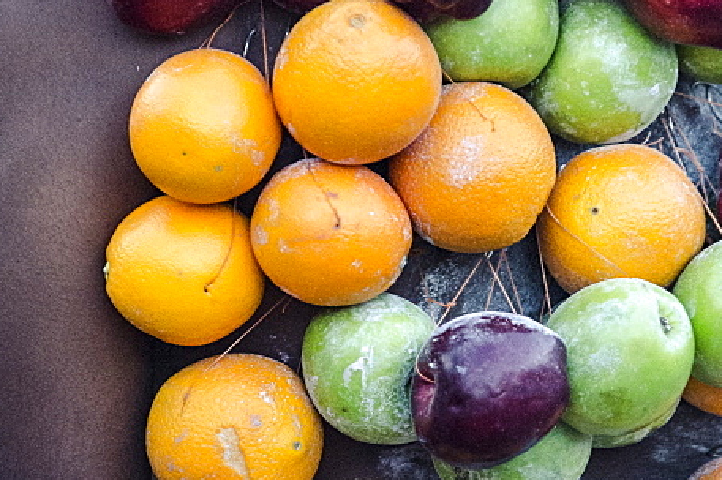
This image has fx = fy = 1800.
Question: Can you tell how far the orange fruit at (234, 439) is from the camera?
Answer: That's 744 mm.

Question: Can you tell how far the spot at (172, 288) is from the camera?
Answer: That's 733 mm.

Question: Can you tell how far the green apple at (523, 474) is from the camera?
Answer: That's 748 mm.

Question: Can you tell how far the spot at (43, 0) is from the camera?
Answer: That's 753 mm.

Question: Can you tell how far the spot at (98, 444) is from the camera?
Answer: That's 768 mm.

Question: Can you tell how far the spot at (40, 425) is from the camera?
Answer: That's 759 mm.

